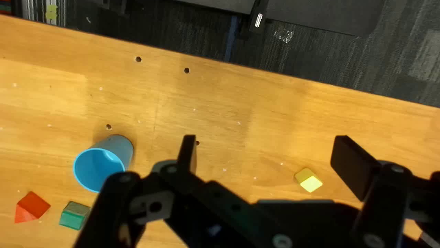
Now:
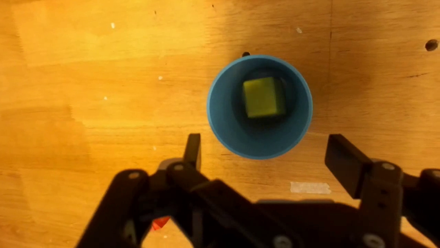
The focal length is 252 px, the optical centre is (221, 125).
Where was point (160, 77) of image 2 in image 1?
[49, 124]
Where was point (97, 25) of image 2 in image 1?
[0, 80]
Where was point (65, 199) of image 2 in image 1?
out of view
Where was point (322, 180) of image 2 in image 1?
hidden
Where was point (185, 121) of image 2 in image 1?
[64, 153]
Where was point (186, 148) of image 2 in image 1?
on the gripper
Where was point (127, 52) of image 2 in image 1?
[24, 104]
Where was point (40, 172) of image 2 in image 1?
out of view
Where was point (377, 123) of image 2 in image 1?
hidden
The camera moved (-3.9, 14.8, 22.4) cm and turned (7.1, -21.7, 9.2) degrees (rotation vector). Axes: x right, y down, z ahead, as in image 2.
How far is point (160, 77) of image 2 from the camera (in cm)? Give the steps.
Same point in image 1: (49, 124)
Lens distortion: small
With the camera's turn undone = (49, 124) rotated by (-7.1, 21.7, -9.2) degrees = (167, 170)
Disparity in y = 170 - 77 = 93 px
Pixels from centre = 170 - 125 = 45 px
Depth = (focal length * move down - pixels from centre * move ahead) / disparity = (252 * 14.8 - 45 * 22.4) / 93 = (3729.6 - 1008) / 93 = 2721.6 / 93 = 29.3 cm
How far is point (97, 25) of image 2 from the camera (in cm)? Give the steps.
Same point in image 1: (0, 80)
Lens distortion: small
With the camera's turn undone = (0, 80) rotated by (-7.1, 21.7, -9.2) degrees = (131, 139)
Disparity in y = 139 - 25 = 114 px
Pixels from centre = 139 - 125 = 14 px
Depth = (focal length * move down - pixels from centre * move ahead) / disparity = (252 * 14.8 - 14 * 22.4) / 114 = (3729.6 - 313.6) / 114 = 3416 / 114 = 30.0 cm
